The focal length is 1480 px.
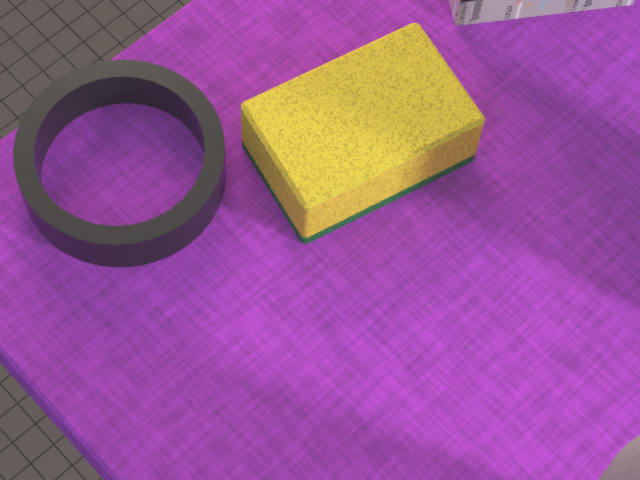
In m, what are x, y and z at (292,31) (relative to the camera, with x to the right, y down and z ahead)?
(-0.013, -0.101, 0.721)

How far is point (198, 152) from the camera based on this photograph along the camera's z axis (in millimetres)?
691

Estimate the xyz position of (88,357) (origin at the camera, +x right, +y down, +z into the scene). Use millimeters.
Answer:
(-101, 51, 645)

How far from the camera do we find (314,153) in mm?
649

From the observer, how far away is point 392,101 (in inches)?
26.04

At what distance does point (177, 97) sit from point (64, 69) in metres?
1.040

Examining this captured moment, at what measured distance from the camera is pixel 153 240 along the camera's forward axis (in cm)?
64.6

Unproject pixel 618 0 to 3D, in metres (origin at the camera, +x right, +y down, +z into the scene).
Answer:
(0.146, -0.117, 0.728)

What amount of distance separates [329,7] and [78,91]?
0.133 m

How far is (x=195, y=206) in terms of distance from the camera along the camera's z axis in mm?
652

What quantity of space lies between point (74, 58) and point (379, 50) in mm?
1071

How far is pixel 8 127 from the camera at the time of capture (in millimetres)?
1651

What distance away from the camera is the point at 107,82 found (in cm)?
68.2

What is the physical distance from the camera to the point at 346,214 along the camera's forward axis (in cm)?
66.6

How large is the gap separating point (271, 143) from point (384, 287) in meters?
0.082

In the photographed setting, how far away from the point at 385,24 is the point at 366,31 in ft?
0.034

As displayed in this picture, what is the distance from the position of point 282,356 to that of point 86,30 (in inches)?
44.42

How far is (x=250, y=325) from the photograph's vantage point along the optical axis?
2.147 ft
